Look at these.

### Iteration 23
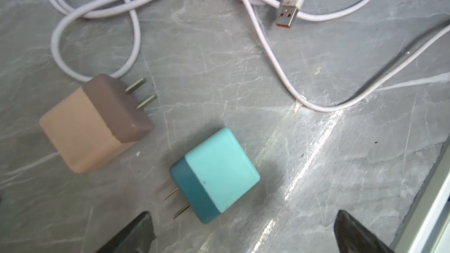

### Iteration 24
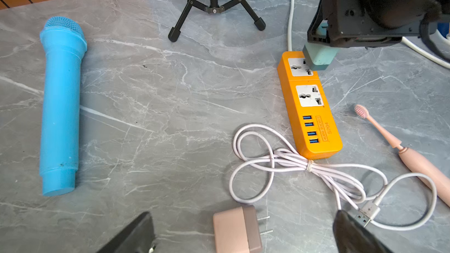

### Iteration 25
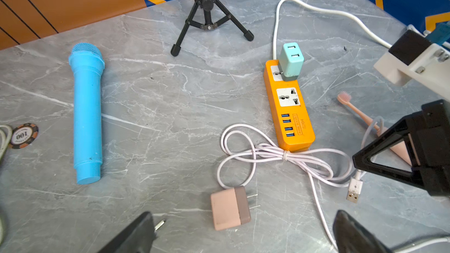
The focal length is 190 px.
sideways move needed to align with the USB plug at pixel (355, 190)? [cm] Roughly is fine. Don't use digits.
fourteen centimetres right
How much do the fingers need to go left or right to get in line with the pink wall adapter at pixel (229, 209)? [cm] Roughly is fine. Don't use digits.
two centimetres left
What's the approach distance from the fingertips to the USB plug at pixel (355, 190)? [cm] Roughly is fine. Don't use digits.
eleven centimetres
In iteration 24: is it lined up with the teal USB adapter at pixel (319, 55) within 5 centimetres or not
no
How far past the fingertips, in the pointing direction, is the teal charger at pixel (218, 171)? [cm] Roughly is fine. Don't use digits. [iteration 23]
three centimetres
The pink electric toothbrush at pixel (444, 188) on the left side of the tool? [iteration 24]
no
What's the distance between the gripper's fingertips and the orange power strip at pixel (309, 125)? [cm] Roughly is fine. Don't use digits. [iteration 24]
eighteen centimetres
